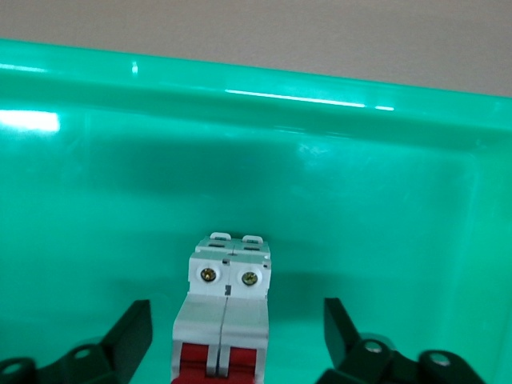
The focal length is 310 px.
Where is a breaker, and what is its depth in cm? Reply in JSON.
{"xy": [221, 324], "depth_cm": 12.0}
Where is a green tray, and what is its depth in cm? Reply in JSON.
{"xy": [374, 186], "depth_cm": 17.0}
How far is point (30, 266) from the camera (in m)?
0.177
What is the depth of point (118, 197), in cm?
17.1
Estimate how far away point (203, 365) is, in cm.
11.9
